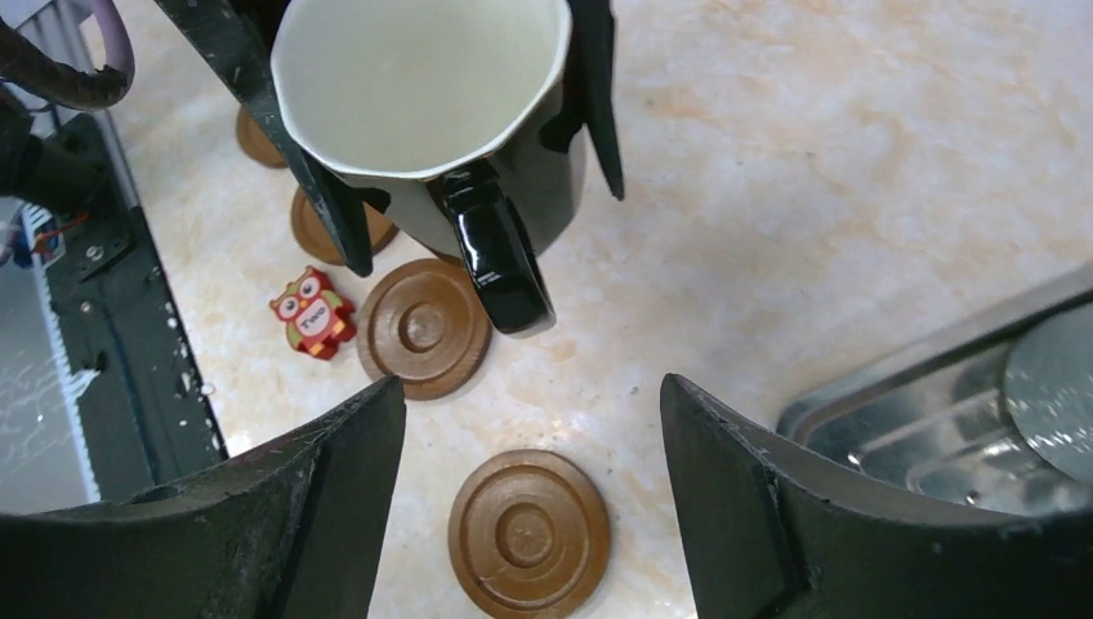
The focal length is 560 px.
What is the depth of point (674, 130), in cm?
42.1
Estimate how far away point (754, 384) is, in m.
0.360
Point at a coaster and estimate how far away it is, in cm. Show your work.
Pixel: (529, 528)
Endpoints: (449, 534), (609, 534)
Apparent size = 609 - 449 = 160 px
Actual size: about 10.8 cm
Distance = focal length * actual size / apparent size = 560 * 10.8 / 160 = 37.8 cm
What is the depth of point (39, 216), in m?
0.577
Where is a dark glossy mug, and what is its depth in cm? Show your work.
Pixel: (419, 80)
Endpoints: (329, 168), (583, 168)
Apparent size = 583 - 329 = 254 px
Actual size: about 7.4 cm
Distance = focal length * actual size / apparent size = 560 * 7.4 / 254 = 16.3 cm
